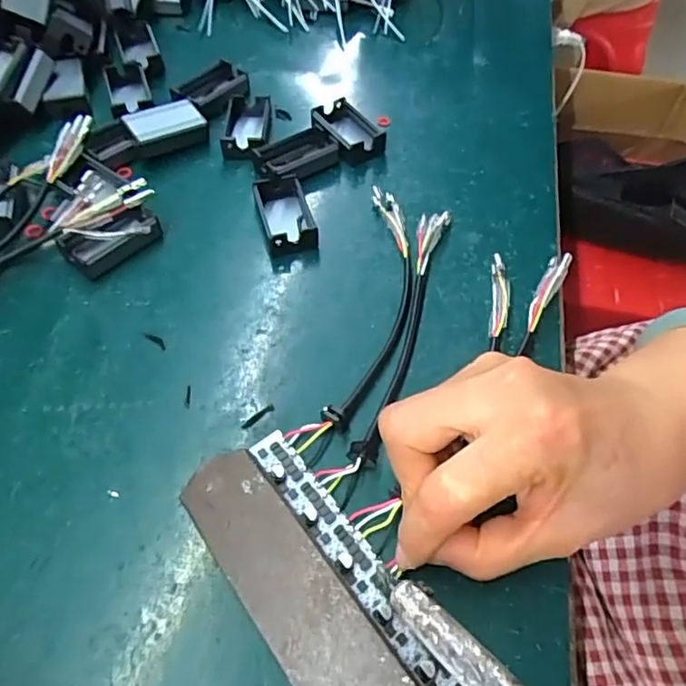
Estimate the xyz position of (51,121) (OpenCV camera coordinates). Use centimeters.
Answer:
(-20.7, -15.7, 40.2)

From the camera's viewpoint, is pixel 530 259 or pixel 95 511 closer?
pixel 95 511

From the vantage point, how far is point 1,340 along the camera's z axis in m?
0.299

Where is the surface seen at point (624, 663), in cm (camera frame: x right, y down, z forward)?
(14.0, 15.9, 28.1)

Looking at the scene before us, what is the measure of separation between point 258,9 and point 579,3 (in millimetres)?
836

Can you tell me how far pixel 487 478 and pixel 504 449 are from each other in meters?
0.011

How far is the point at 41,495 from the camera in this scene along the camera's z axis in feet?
0.828

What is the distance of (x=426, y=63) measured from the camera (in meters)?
0.465

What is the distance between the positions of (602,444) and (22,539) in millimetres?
235

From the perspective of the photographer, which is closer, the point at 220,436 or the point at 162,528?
the point at 162,528

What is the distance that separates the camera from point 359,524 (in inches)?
9.61

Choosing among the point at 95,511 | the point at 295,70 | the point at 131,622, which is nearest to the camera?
the point at 131,622

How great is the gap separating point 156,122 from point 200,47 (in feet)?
0.435

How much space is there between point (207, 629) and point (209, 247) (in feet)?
0.704

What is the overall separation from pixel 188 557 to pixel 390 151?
29.3 cm

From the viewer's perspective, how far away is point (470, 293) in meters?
0.324

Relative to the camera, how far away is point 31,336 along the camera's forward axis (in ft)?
0.994

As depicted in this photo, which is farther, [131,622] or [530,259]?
[530,259]

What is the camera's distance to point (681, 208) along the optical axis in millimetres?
659

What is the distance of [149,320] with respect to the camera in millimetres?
310

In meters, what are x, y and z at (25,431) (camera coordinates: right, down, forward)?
(-0.151, 0.042, 0.270)

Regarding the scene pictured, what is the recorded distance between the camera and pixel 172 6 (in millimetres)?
493

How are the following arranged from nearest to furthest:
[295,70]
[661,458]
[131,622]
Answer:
[661,458], [131,622], [295,70]
